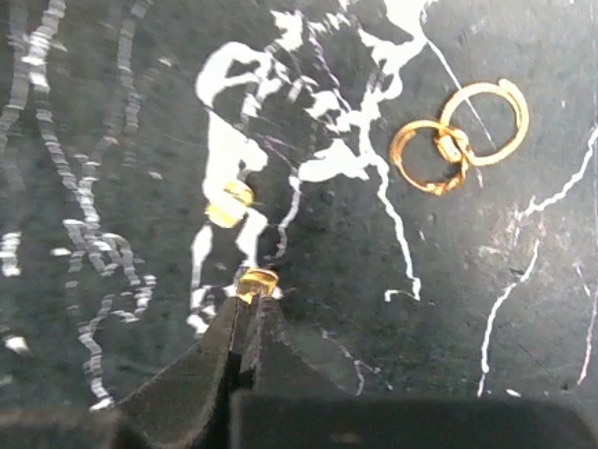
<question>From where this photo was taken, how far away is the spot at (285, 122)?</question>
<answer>17 centimeters</answer>
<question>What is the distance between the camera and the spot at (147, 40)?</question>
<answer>17 centimeters</answer>
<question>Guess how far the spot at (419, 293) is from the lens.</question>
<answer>18 centimeters</answer>
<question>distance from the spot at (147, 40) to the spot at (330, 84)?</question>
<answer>5 centimeters</answer>
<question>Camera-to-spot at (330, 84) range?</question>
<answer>17 centimeters</answer>
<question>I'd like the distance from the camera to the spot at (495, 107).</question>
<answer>16 centimeters</answer>
